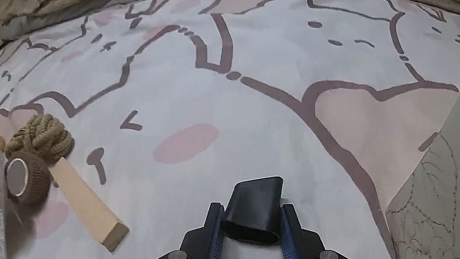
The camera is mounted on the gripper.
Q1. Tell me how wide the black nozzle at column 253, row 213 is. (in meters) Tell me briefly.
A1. Looks like 0.025 meters.

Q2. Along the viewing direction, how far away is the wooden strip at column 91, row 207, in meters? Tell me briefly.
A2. Roughly 0.117 meters from the viewpoint.

